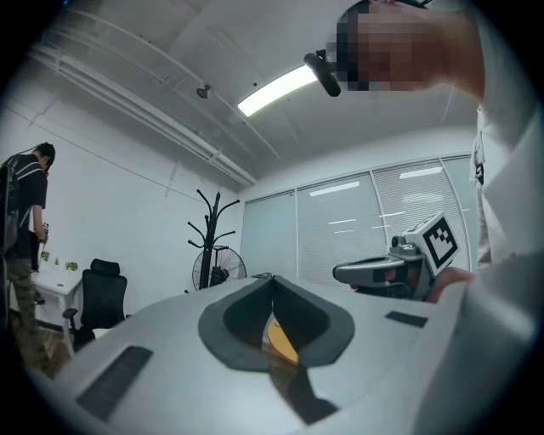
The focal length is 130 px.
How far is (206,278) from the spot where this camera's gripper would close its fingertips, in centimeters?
78.0

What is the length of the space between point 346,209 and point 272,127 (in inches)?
76.69

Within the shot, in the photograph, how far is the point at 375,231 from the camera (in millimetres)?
1235

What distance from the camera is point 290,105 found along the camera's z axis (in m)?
1.78

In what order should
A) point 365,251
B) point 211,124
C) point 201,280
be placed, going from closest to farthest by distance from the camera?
point 201,280 → point 365,251 → point 211,124

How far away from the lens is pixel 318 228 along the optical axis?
161.9 centimetres

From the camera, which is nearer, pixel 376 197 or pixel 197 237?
pixel 376 197

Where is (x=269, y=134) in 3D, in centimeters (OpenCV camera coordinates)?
(-6.5, -159.7, 227.9)

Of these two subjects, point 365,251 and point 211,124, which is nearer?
point 365,251

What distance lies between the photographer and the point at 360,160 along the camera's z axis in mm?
1541

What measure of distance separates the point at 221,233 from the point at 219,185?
0.94 m

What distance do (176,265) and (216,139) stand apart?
2252 mm

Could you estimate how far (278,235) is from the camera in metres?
1.91

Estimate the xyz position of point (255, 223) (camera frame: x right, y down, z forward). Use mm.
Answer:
(-296, 144, 2226)

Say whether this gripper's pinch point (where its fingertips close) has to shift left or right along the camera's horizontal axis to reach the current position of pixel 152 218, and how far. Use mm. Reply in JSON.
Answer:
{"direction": "left", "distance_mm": 1602}

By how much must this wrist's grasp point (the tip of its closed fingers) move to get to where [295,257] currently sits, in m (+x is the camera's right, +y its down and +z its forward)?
(0.302, 0.505, 1.556)

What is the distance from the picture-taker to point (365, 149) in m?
1.54

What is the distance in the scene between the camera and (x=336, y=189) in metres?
1.64

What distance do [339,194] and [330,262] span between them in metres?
0.90

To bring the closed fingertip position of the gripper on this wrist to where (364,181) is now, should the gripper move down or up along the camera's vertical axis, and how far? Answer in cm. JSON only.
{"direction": "up", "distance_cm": 50.6}

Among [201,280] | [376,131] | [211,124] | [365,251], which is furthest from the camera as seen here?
[211,124]

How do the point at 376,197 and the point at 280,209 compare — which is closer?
the point at 376,197

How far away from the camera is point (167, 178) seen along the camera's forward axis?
5.114 ft

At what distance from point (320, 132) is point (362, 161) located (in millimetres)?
1013

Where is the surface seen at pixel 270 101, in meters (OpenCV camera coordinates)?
(-0.017, -1.237, 1.117)

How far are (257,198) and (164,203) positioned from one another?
5.021 ft

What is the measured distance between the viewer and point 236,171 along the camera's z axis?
2.20m
